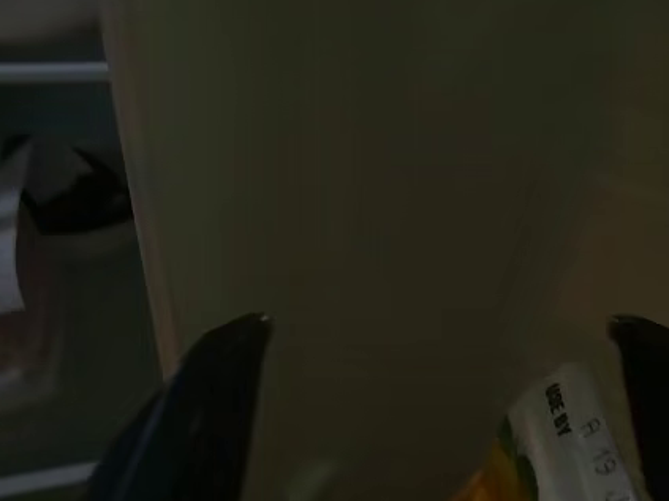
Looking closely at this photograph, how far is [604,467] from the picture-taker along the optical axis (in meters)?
0.11

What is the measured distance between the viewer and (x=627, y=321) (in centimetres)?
10.4

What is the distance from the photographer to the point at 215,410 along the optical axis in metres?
0.09

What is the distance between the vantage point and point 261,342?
10.8cm

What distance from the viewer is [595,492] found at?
112 mm

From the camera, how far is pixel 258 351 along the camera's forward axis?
0.11 metres

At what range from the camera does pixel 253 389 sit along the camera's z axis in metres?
0.10

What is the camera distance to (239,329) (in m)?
0.10
